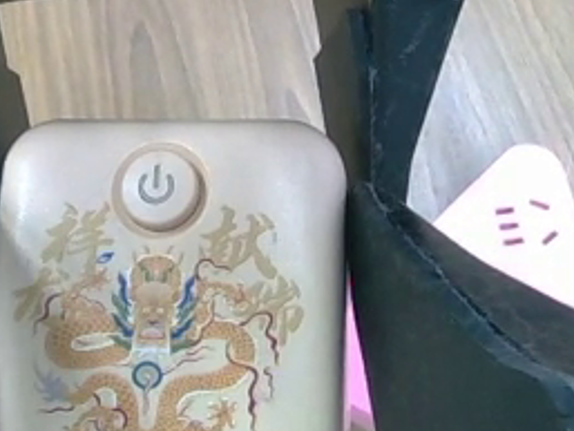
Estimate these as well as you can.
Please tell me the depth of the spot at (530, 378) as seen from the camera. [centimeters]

It's 7.6 centimeters away.

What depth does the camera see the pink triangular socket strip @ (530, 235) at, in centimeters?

35.7 centimeters.

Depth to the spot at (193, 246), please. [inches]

Depth: 5.5 inches.

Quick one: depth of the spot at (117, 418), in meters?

It's roughly 0.136 meters from the lens.

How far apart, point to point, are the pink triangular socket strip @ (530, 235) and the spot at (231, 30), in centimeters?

~18.1 centimeters

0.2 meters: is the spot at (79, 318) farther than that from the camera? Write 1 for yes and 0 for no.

0

